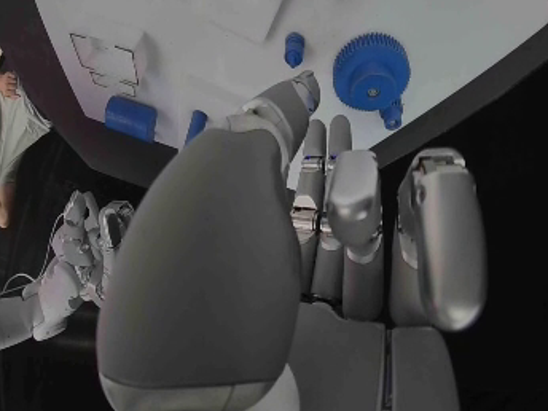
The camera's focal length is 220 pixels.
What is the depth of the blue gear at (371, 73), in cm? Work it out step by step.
Real span ~ 4.8 cm
Edge pixels: (371, 34), (371, 110)
Span in the image = 110 - 34 = 76 px
Distance = focal length * real span / span in the image = 220 * 4.8 / 76 = 13.9 cm
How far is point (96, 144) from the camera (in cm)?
35.3
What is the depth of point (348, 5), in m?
0.113
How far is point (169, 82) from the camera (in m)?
0.194
